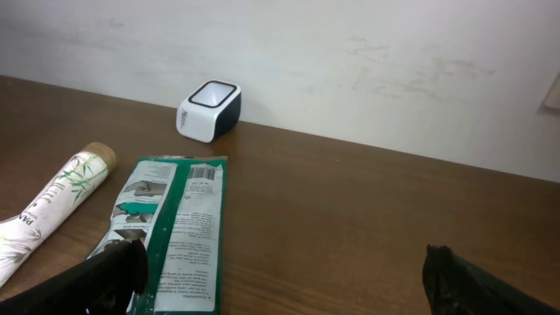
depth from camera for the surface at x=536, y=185 532 millimetres
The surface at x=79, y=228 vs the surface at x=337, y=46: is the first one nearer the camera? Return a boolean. true
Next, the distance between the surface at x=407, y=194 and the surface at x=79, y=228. 461 millimetres
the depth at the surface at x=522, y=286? 317 millimetres
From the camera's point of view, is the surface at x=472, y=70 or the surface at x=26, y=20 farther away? the surface at x=26, y=20
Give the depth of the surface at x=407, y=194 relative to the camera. 459 millimetres
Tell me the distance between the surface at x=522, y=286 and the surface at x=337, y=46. 446 millimetres
